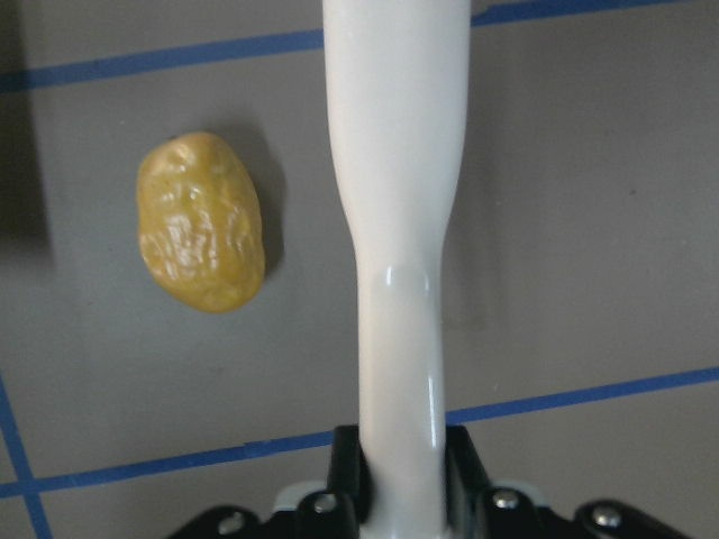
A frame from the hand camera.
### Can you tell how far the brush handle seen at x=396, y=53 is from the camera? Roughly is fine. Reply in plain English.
In this image, the depth of the brush handle seen at x=396, y=53 is roughly 6in.

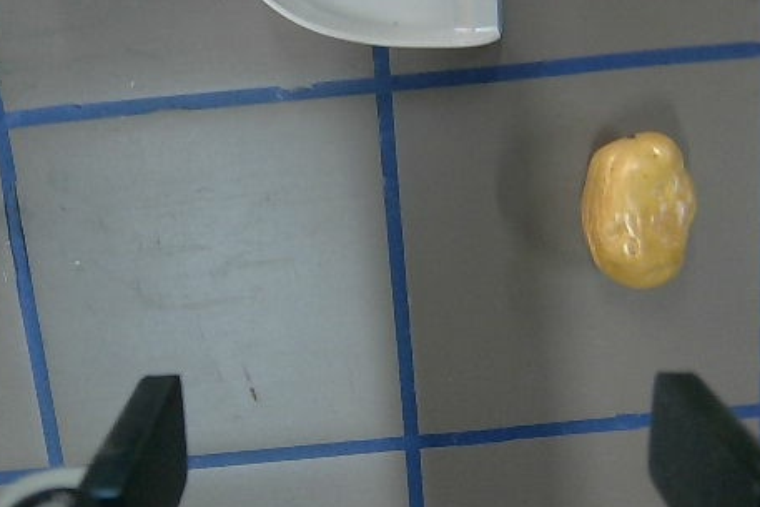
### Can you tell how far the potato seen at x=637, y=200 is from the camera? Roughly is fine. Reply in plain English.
In this image, the depth of the potato seen at x=637, y=200 is roughly 17in.

